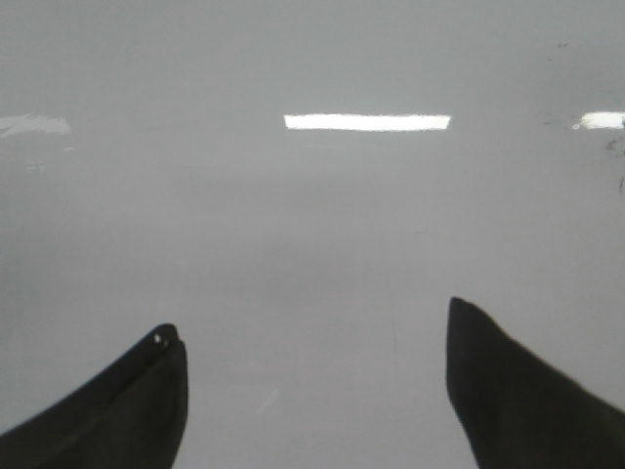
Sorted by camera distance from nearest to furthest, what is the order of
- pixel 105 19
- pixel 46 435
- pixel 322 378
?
pixel 46 435, pixel 105 19, pixel 322 378

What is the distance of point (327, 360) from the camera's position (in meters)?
0.412

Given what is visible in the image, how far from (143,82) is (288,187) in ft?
0.458

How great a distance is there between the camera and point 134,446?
87 mm

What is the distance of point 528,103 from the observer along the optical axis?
37.8 centimetres

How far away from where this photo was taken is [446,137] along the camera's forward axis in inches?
15.12

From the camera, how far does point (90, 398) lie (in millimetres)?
81

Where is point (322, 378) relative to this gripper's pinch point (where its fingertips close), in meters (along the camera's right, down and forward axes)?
(0.008, 0.102, 0.298)

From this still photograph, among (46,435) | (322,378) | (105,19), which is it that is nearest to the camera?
(46,435)

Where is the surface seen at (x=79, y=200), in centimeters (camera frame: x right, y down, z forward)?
(-18.8, -1.8, 39.7)

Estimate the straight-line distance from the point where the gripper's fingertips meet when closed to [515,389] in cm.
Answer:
4.6

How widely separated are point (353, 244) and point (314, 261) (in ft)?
0.114

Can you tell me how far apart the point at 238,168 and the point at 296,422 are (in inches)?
8.85

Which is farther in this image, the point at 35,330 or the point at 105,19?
the point at 35,330

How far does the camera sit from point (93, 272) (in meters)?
0.407

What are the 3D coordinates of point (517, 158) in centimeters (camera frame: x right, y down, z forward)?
(16.5, -5.1, 38.4)

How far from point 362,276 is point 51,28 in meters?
0.312

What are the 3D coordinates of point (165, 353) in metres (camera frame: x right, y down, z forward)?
(-0.030, 0.027, 0.100)

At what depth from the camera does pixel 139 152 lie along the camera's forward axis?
38.9 centimetres

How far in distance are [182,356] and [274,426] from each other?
1.125 feet

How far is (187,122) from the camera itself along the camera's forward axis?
0.384 meters

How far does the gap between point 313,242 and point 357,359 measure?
107mm

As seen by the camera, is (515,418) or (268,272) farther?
(268,272)

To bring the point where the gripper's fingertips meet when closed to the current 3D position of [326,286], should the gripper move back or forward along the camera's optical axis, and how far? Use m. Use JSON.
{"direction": "forward", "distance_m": 0.287}

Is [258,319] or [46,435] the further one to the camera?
[258,319]

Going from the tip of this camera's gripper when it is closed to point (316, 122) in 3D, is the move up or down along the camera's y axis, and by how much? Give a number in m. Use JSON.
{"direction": "up", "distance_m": 0.112}

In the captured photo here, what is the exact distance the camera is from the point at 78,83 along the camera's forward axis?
381mm
